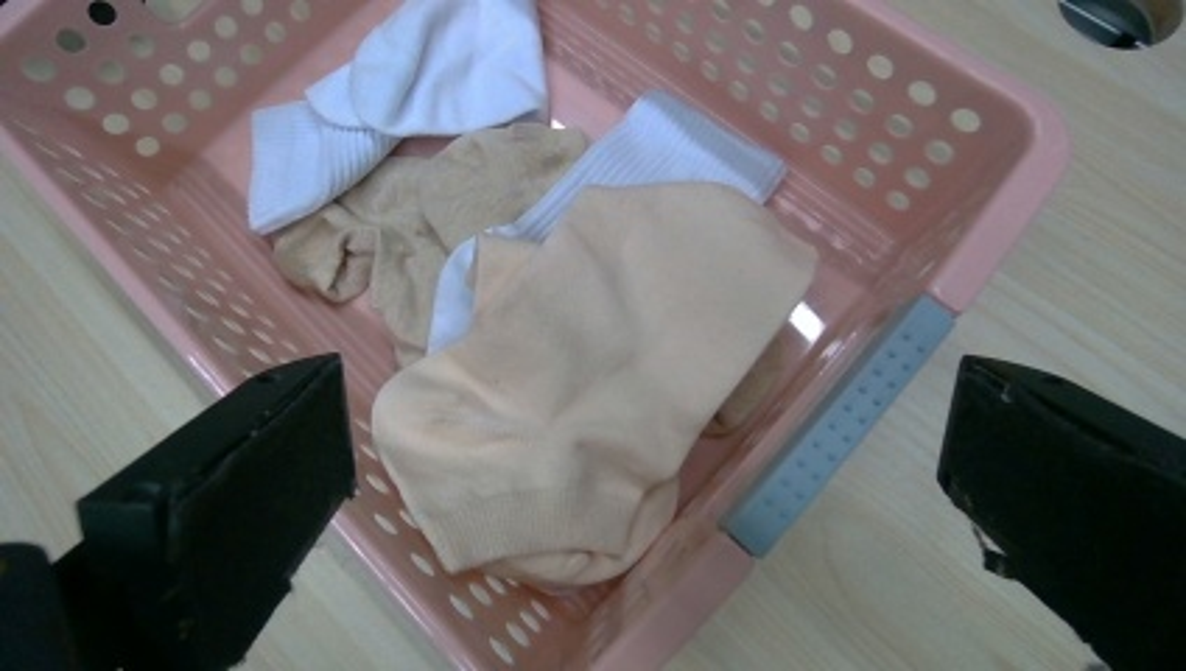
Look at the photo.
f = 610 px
Which is nearer to bumping into the top border of the picture: the grey handle seen at x=843, y=420 or the white ribbed sock seen at x=658, y=155?
A. the white ribbed sock B. the grey handle
A
Suppose the tan sock seen at x=406, y=211 slid a tiny bit left within the picture. Would its on-screen distance from the peach sock seen at x=602, y=348 grow?
A. no B. yes
B
If the grey handle seen at x=843, y=420 were packed so it is in the same image column as the tan sock seen at x=406, y=211, would that mean pushing it left?
A. no B. yes
B
To line the peach sock seen at x=602, y=348 up vertically with the grey handle seen at x=843, y=420 in the picture, must the peach sock seen at x=602, y=348 slide to the right?
A. yes B. no
A
